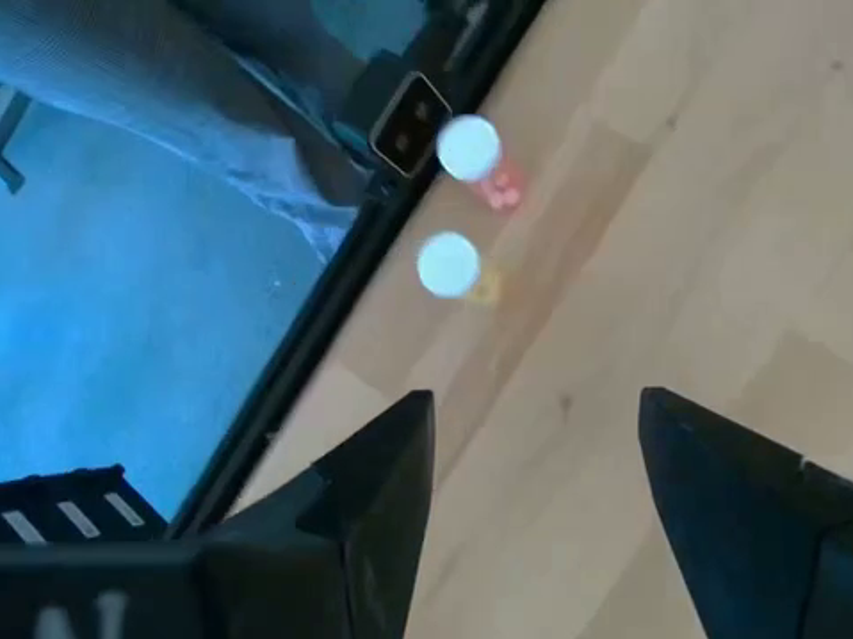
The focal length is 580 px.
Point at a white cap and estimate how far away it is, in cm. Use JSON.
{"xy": [469, 148], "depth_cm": 24.8}
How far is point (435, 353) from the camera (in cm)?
30.7
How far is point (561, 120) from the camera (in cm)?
30.1
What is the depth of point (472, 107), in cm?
31.5
